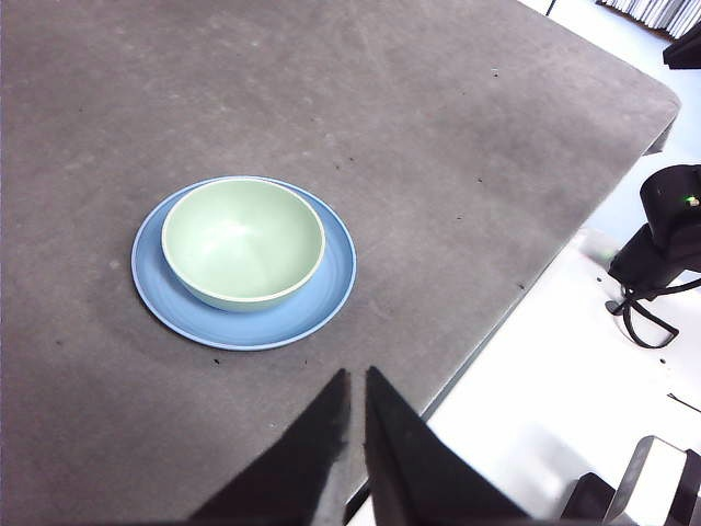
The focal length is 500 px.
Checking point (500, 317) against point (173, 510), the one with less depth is point (173, 510).
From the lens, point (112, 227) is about 48.1 cm away.
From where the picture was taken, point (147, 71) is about 63.4 cm away.
